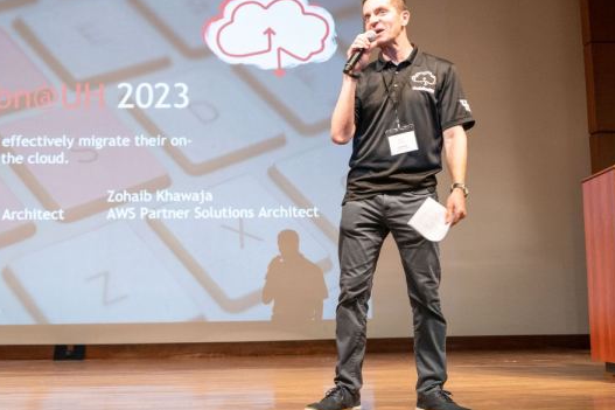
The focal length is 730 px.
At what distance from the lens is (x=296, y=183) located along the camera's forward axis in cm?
506

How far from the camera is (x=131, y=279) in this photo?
4858 millimetres

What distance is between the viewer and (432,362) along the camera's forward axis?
7.70 feet

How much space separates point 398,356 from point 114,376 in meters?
2.01

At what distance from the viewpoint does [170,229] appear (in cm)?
491

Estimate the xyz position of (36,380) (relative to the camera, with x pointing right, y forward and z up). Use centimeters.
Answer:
(-141, 366, -91)

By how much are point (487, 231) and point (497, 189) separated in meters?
0.32

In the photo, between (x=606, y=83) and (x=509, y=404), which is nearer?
(x=509, y=404)

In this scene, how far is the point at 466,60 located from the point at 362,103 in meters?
3.37

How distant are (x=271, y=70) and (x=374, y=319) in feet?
6.22

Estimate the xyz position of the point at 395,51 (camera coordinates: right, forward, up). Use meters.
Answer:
(0.28, 2.45, 0.50)

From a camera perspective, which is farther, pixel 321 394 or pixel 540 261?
pixel 540 261

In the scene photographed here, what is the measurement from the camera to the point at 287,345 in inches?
199

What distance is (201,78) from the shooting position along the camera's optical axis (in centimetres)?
505

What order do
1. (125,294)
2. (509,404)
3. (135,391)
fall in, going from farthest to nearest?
(125,294) > (135,391) > (509,404)

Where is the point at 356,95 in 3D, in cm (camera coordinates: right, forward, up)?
(16, 247, 36)

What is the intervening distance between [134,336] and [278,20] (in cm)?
240

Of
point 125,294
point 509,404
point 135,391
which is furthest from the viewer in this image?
point 125,294

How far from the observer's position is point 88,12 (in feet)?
16.4

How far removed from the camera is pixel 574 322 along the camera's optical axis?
5499mm

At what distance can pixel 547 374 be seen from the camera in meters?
3.81

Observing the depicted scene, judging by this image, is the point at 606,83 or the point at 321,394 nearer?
the point at 321,394

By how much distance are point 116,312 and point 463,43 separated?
126 inches
